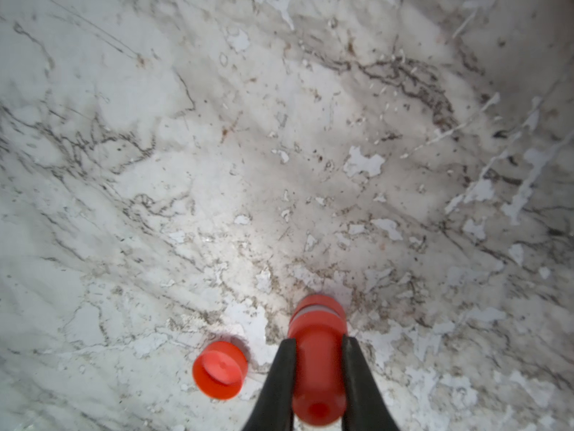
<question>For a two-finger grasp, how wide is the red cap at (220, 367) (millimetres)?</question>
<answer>26 millimetres</answer>
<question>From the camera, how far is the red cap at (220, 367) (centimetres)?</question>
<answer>12.6 centimetres</answer>
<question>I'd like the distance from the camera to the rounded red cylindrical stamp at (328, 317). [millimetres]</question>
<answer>97 millimetres</answer>
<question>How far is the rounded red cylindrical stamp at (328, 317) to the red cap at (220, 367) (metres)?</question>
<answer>0.071 metres</answer>
